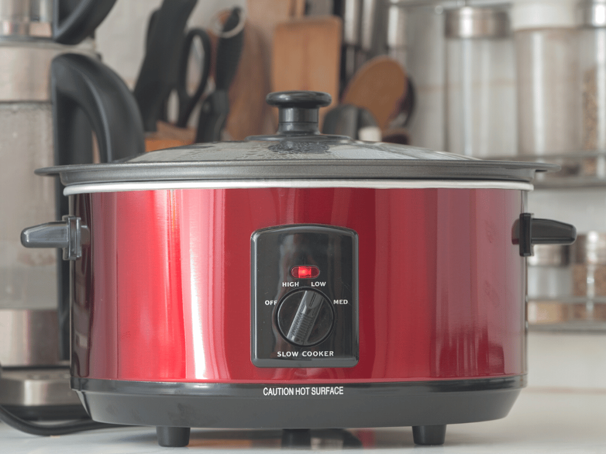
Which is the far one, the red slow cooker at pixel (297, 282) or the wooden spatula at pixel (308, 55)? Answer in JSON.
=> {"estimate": "wooden spatula"}
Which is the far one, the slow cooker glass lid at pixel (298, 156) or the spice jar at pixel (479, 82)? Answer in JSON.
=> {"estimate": "spice jar"}
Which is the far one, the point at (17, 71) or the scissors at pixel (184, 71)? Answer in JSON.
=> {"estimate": "scissors at pixel (184, 71)"}
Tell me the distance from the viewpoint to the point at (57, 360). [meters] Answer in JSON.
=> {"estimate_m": 1.043}
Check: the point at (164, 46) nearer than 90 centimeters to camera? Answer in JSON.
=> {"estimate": false}
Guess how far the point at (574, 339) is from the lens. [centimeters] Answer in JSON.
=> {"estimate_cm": 145.2}
